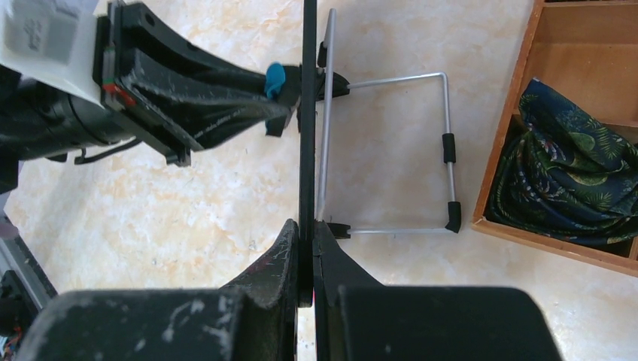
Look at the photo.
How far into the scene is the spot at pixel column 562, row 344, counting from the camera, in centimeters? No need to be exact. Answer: 23
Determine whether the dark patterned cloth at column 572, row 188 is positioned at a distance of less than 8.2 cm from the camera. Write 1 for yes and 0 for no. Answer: 0
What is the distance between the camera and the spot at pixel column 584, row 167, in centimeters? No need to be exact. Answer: 20
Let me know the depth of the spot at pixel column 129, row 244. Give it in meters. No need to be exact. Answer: 0.48
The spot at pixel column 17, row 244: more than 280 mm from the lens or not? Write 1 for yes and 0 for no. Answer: 1
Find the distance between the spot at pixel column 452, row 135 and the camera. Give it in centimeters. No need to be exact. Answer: 29
